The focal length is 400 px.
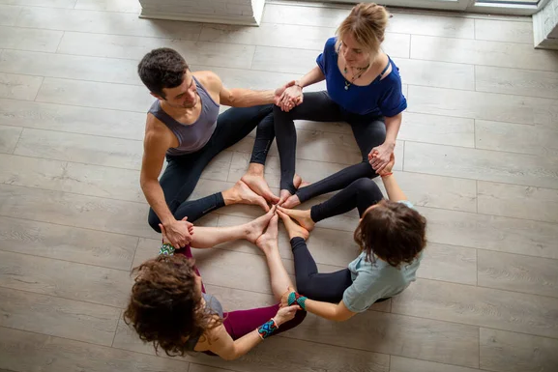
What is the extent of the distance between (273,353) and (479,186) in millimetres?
1295

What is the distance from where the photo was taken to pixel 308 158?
2.15m

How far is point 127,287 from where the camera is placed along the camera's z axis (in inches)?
77.7

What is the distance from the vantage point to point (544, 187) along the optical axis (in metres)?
2.02

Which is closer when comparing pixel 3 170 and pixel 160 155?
pixel 160 155

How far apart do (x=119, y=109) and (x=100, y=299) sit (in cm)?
108

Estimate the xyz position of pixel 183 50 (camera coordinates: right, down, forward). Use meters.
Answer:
(-0.59, -0.83, 2.47)

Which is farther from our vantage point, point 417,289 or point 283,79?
point 283,79

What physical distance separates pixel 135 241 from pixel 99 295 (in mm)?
304

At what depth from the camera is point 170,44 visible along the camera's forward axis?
8.18 feet

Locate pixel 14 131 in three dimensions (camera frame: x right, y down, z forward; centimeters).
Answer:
(-155, -32, 236)

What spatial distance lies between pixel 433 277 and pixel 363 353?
479 mm

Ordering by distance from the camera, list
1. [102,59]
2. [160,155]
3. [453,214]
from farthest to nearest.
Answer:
[102,59] → [453,214] → [160,155]

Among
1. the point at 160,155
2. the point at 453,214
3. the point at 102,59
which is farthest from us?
the point at 102,59

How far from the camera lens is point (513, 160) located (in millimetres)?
2084

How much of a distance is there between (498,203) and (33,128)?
2.59 m

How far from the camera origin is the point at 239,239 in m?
2.00

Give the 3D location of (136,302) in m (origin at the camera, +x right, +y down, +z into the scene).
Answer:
(-0.45, 0.37, 1.27)

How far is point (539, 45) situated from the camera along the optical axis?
7.56 feet

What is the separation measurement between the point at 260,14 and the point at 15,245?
1901mm

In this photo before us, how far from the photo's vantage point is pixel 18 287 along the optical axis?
201 cm

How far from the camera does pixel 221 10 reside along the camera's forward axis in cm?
245

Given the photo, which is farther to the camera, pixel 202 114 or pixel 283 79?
pixel 283 79
